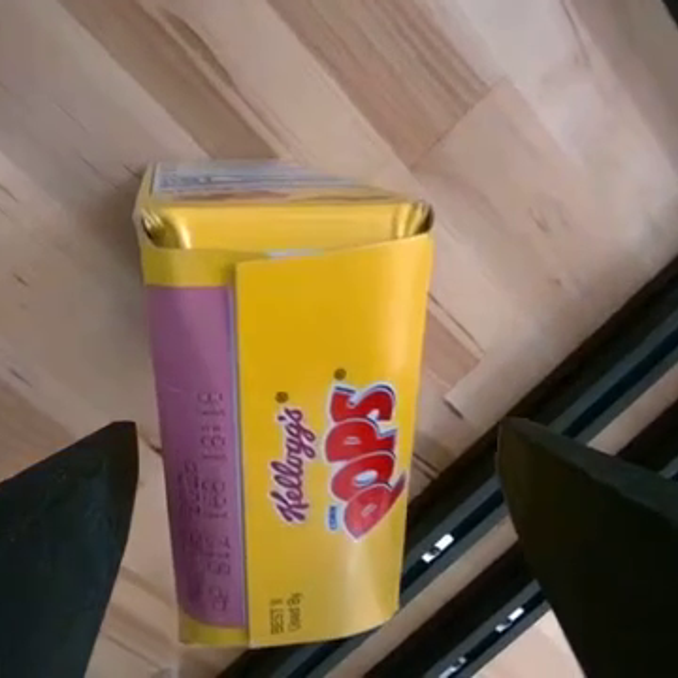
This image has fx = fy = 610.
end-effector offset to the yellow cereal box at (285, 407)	0.008 metres to the left; 0.017 metres up; 0.021 metres back.
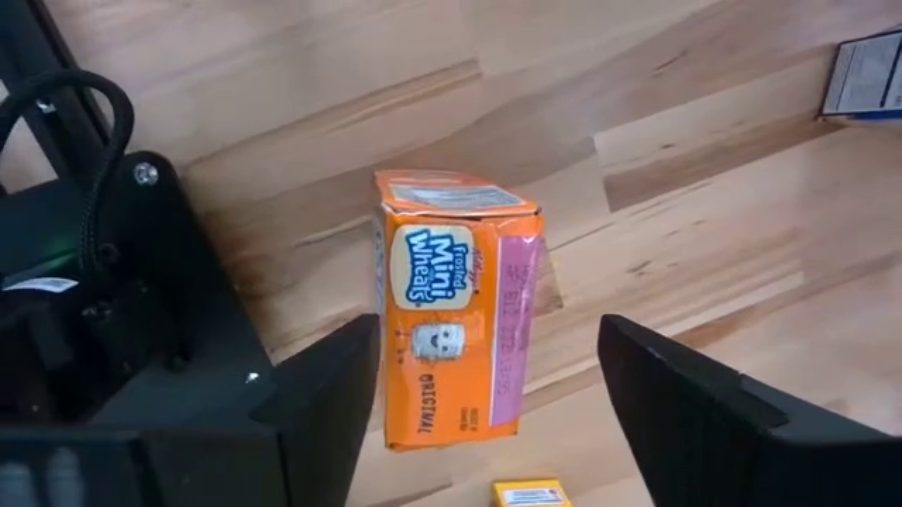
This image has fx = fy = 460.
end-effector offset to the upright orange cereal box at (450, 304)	0.011 metres to the left; 0.003 metres up; 0.011 metres forward.
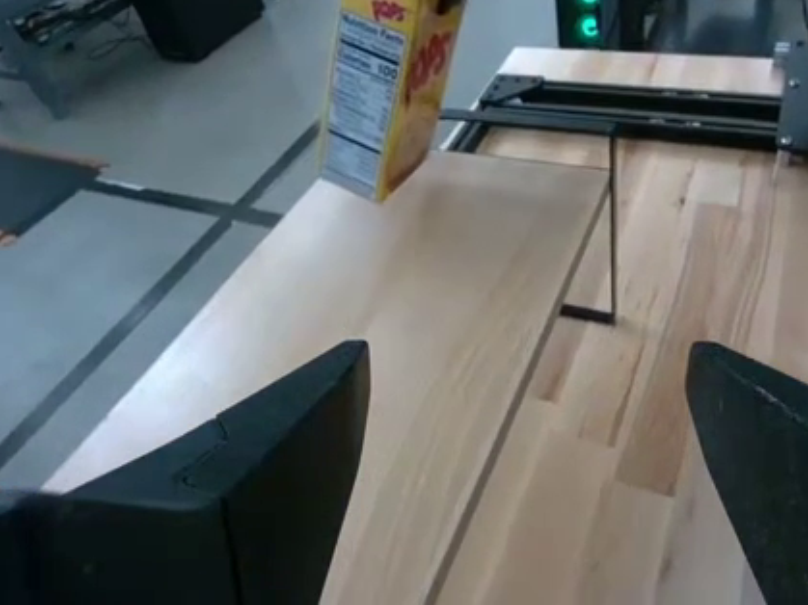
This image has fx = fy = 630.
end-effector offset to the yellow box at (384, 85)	0.060 metres to the left; 0.032 metres up; 0.234 metres forward.
